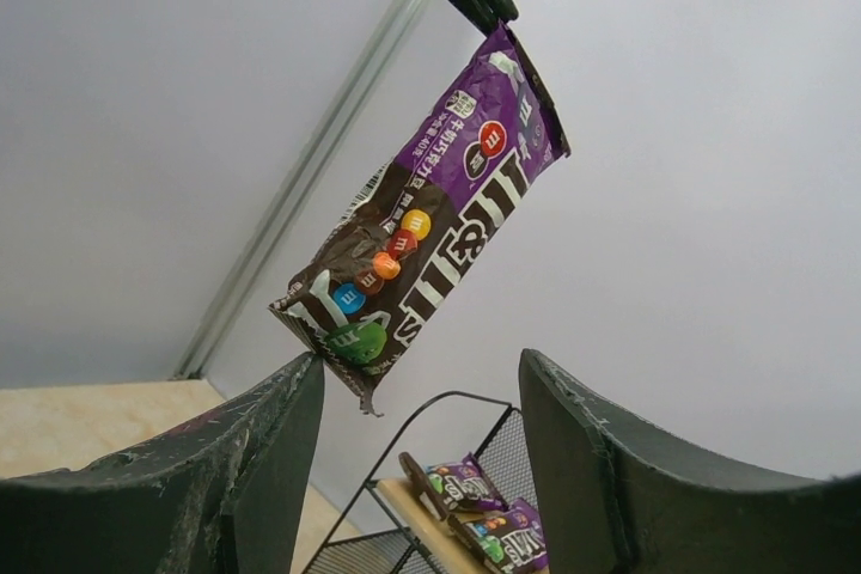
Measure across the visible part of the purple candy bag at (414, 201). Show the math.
Real size: about 3.8 cm
Opposite edges: (377, 172), (479, 253)
Size in the image = sqrt((479 - 377)^2 + (253 - 172)^2) = 130 px
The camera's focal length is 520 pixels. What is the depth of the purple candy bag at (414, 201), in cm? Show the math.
Distance = focal length * real size / size in the image = 520 * 3.8 / 130 = 15.2 cm
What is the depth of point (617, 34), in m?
0.62
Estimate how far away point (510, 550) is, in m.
0.38
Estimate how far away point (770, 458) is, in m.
0.52
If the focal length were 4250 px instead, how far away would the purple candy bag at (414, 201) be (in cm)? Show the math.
Distance = focal length * real size / size in the image = 4250 * 3.8 / 130 = 124.2 cm
